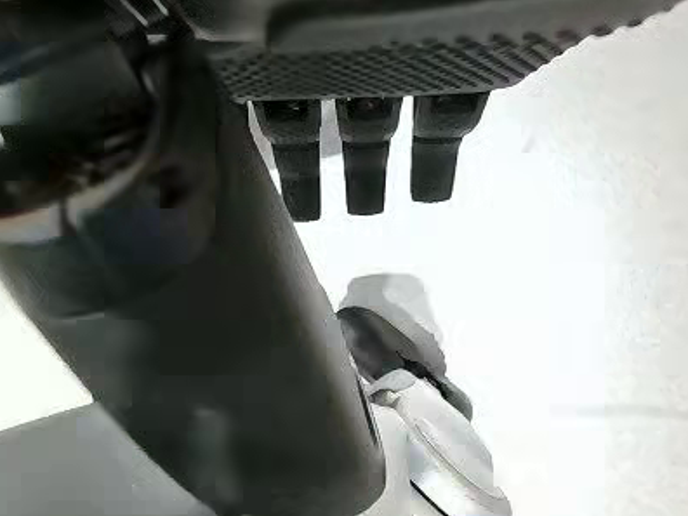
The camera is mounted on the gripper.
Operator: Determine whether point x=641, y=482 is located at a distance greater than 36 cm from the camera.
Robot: yep
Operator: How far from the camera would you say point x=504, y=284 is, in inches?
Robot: 21.9 in
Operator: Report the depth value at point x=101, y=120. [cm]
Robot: 5.0 cm
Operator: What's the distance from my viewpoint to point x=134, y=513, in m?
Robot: 0.096 m
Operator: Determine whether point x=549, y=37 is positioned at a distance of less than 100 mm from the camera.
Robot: yep
